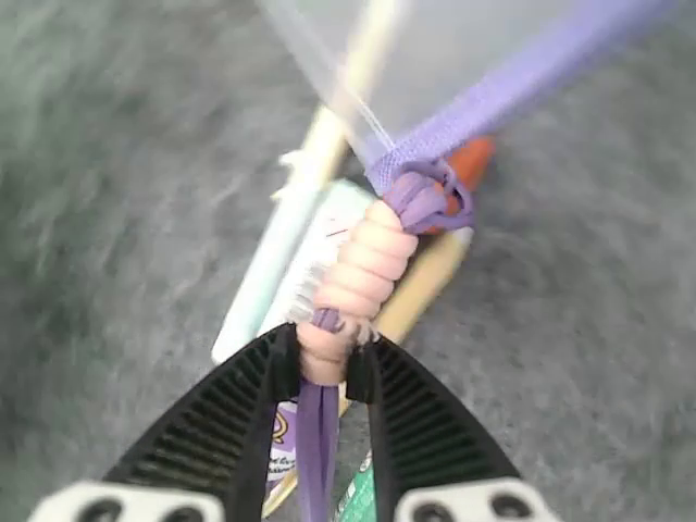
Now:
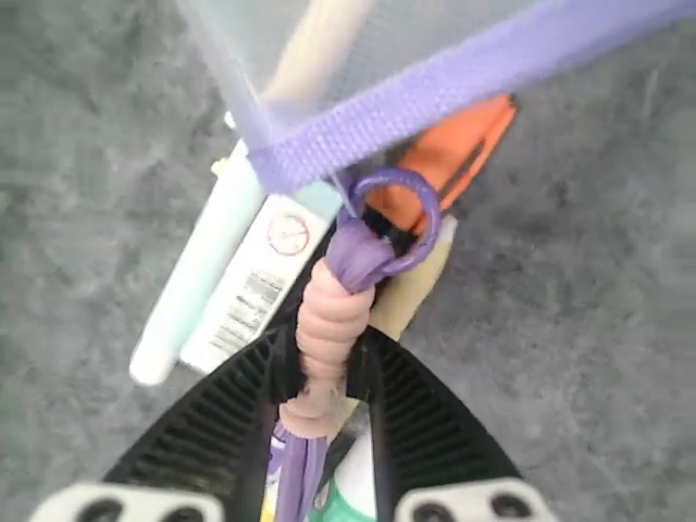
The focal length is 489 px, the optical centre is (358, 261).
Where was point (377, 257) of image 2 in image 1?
moved
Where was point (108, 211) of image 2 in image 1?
[197, 232]
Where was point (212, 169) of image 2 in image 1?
[275, 196]
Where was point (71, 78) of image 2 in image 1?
[177, 139]
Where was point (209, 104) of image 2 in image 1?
[273, 152]
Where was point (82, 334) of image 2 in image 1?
[171, 330]
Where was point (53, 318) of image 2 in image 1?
[150, 317]
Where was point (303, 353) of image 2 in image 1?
moved
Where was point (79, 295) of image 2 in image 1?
[172, 298]
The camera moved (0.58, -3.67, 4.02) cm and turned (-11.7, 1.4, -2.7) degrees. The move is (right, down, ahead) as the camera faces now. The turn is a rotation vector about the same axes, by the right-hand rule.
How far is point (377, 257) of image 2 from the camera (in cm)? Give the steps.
Same point in image 1: it moved, so can't triangulate
Estimated depth ≈ 11.2 cm
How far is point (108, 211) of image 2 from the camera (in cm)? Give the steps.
Same point in image 1: (197, 232)
Lens distortion: small
With the camera's turn undone = (197, 232) rotated by (11.7, -1.4, 2.7) degrees = (182, 120)
Parallax in y = 120 - 211 = -91 px
Pixels from centre = 120 - 261 = -141 px
Depth = (focal length * move down - pixels from centre * move ahead) / parallax = (489 * (-3.67) - (-141) * 4.02) / (-91) = (-1794.63 - (-566.82)) / (-91) = -1227.81 / (-91) = 13.5 cm
